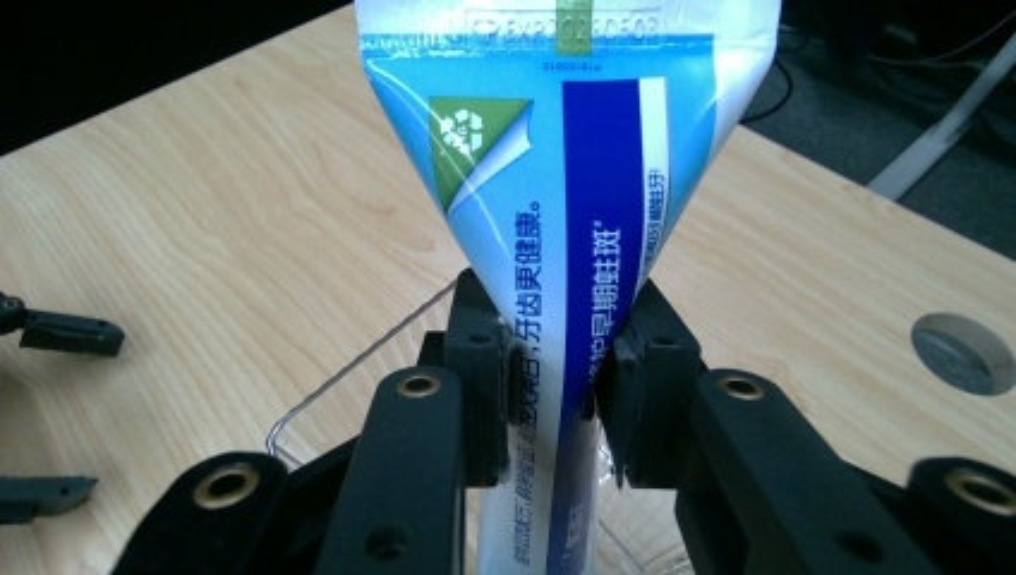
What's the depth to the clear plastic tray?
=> About 22.6 cm from the camera.
